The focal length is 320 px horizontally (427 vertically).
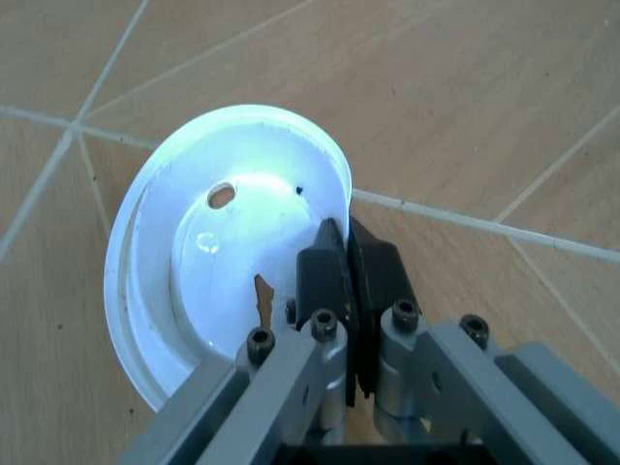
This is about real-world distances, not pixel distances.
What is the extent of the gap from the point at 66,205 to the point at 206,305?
89 millimetres

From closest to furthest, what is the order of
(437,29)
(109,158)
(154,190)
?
(154,190), (109,158), (437,29)

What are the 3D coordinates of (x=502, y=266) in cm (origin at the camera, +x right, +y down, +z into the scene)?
(9.3, 1.1, 14.8)

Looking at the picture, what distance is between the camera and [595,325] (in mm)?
140

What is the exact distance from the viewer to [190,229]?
142 millimetres

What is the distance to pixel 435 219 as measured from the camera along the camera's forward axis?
157 millimetres

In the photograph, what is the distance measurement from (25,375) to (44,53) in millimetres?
151

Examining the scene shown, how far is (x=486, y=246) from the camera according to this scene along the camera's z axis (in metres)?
0.15

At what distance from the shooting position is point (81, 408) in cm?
12.6

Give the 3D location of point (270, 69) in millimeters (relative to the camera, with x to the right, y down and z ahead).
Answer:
(-22, -76, 190)

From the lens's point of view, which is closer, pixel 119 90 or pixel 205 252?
pixel 205 252

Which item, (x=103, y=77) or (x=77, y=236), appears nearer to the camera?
(x=77, y=236)

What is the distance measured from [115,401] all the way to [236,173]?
0.09 m

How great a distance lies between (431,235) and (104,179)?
16.9cm

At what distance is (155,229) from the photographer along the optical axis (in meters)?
0.14

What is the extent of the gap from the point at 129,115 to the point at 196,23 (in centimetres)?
6.6

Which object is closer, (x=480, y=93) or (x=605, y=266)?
(x=605, y=266)

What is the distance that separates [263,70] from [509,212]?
14.9 centimetres

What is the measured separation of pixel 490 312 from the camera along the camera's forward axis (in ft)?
0.46

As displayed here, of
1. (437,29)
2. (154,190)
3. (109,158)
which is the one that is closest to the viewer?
(154,190)

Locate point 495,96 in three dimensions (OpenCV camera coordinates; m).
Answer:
(0.112, -0.063, 0.185)

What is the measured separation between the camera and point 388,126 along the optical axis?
0.18 m

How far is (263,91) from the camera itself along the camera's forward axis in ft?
0.60
